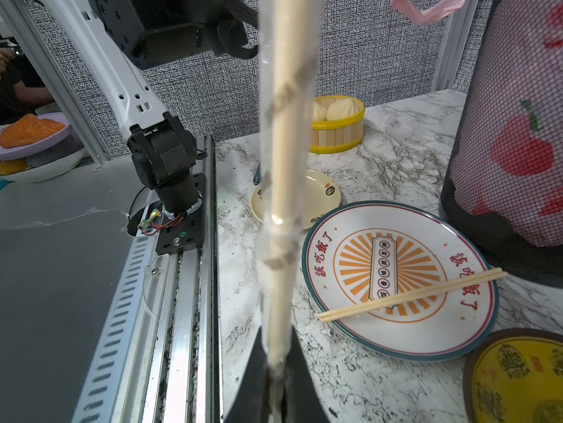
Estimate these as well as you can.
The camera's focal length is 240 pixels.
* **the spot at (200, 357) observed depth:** 24.9 centimeters
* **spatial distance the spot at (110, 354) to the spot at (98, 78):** 30.9 centimeters
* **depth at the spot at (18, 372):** 25.9 centimeters
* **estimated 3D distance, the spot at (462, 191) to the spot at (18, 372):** 54.9 centimeters
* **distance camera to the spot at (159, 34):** 15.6 centimeters
